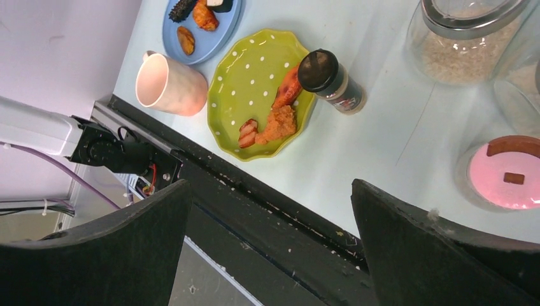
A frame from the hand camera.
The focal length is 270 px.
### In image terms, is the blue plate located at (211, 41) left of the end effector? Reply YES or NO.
YES

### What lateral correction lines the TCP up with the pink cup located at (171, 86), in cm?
15 cm to the left

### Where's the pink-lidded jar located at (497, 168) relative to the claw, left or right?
Right

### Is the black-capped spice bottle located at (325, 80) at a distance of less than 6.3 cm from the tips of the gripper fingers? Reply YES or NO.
NO

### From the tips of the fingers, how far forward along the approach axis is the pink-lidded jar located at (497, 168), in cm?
2 cm

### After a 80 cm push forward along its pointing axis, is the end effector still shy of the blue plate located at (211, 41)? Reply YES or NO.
NO

